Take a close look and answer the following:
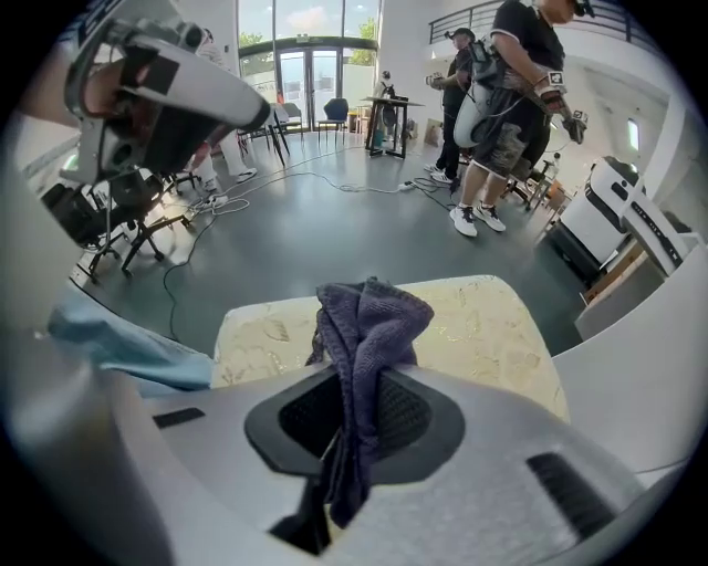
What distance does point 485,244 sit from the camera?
918 millimetres

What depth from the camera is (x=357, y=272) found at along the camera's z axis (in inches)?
28.82

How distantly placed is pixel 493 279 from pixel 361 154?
2499 millimetres

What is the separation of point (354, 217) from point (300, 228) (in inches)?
13.22

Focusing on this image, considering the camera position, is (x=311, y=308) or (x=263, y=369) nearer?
(x=263, y=369)

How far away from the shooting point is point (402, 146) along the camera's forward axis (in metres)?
1.861

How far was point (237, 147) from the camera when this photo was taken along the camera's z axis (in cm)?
118.1

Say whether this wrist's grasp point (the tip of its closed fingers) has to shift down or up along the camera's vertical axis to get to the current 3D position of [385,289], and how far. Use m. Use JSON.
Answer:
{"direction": "up", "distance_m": 0.044}

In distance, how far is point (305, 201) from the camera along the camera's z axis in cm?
110.9

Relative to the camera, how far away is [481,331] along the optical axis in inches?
5.03

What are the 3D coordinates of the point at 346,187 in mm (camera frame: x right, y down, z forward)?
(-72, -735, 1270)

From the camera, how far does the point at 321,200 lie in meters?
1.119

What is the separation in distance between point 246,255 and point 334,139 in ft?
10.488

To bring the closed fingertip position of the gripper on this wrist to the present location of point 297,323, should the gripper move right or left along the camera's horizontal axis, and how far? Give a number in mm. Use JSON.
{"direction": "left", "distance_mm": 41}

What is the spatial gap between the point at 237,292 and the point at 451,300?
78.0cm

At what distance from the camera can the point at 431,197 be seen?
1267 millimetres

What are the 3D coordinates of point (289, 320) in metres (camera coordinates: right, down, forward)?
(-0.055, 0.036, 0.130)

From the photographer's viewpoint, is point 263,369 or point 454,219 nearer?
point 263,369

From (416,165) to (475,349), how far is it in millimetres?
2418

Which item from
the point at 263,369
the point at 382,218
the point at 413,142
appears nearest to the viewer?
the point at 263,369

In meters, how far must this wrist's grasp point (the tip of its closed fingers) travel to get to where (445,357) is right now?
0.079

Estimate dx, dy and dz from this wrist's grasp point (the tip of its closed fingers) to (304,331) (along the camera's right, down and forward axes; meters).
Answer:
(-0.034, -0.009, 0.019)

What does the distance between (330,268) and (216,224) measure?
93.9 cm

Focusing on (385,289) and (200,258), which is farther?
(200,258)

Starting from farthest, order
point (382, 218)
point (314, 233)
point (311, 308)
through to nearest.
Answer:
1. point (382, 218)
2. point (314, 233)
3. point (311, 308)

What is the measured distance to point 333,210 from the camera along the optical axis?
3.406 feet

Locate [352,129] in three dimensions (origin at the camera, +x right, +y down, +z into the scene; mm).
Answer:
(-85, -3859, 3529)
